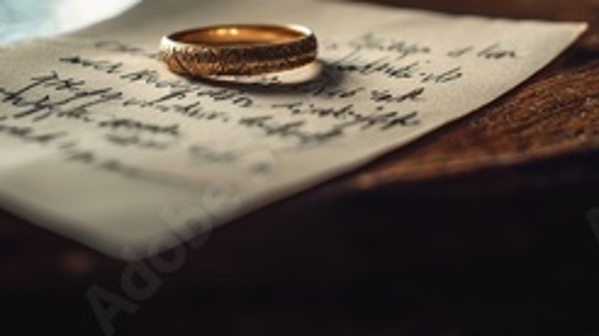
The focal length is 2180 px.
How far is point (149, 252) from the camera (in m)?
0.233
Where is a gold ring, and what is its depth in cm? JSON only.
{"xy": [237, 49], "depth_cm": 29.6}
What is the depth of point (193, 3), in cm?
34.7
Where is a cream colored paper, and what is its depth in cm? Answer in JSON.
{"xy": [169, 125], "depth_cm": 27.2}
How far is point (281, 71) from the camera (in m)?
0.299
